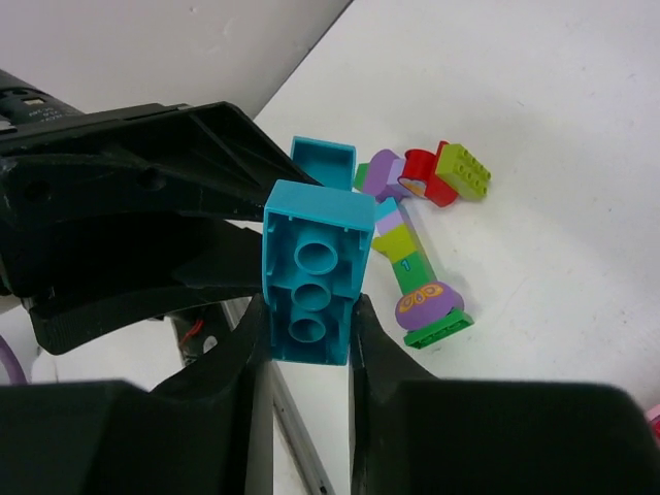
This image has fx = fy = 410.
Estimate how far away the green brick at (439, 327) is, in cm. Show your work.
Actual size ≈ 6.5 cm
Edge pixels: (406, 344), (466, 314)
Size in pixels = sqrt((466 - 406)^2 + (344 - 314)^2) = 67 px
Depth = focal length * actual size / size in pixels = 410 * 6.5 / 67 = 39.8 cm
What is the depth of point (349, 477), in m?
0.42
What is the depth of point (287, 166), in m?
0.18
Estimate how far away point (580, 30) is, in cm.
42.6
